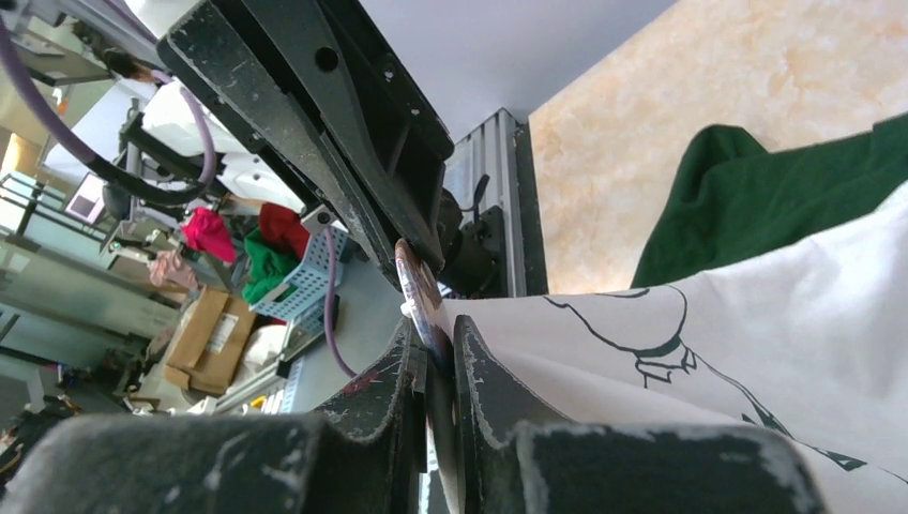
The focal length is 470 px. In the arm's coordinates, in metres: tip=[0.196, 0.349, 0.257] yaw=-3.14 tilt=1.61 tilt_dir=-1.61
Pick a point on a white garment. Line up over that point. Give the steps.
White garment: pixel (765, 343)
Going straight down, the gripper lands at: (726, 495)
Offset right in the picture ≈ 0.060 m
Offset up in the picture ≈ 0.065 m
Picture right, in the arm's axes = (cos(yaw), sin(yaw)) = (cos(-3.14), sin(-3.14)) = (-1.000, -0.002)
Picture up, in the arm's axes = (-sin(yaw), cos(yaw)) = (0.002, -1.000)
Move = offset right × picture right + offset up × picture up = 0.060 × (-1.000, -0.002) + 0.065 × (0.002, -1.000) = (-0.060, -0.065) m
Goal = tip + move = (0.196, 0.349) + (-0.060, -0.065) = (0.136, 0.284) m
Length of the move = √((-0.060)² + (-0.065)²) = 0.088 m
Already lined up (within 0.02 m)? 0.088 ≥ 0.02, so no
